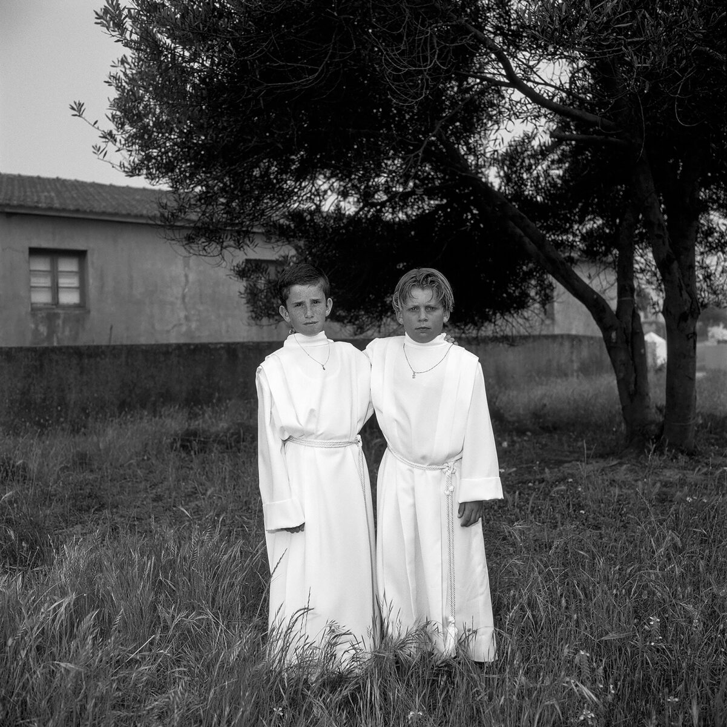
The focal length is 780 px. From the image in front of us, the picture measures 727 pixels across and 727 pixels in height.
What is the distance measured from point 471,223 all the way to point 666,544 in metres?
4.68

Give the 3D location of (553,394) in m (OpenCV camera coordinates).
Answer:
(3.12, 0.50, 12.83)

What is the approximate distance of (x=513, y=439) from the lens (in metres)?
8.86

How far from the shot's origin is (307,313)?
320 cm

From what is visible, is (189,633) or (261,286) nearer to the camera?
(189,633)

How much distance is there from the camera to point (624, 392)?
24.8 ft

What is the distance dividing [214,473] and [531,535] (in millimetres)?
3080

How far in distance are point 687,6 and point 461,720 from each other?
4.51m

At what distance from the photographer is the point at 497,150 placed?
26.8 ft

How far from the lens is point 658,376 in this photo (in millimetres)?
16891

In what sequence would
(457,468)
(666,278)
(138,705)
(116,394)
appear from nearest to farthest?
1. (138,705)
2. (457,468)
3. (666,278)
4. (116,394)

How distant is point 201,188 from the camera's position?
6.95 meters

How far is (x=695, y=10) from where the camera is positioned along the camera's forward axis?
15.7 feet

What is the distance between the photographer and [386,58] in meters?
5.58

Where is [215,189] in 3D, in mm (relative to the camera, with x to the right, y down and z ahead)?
(-1308, -1536, 6910)

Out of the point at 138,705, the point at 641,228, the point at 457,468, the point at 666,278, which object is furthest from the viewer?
the point at 641,228

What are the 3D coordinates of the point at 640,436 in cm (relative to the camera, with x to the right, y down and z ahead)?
(261, 69, 736)

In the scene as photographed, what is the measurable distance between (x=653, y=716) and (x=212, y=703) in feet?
4.87

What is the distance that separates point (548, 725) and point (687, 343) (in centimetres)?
528

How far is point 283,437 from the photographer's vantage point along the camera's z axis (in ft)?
10.4

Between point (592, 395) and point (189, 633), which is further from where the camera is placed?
point (592, 395)

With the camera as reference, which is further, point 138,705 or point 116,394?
point 116,394

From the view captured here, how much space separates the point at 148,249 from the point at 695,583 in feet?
45.5
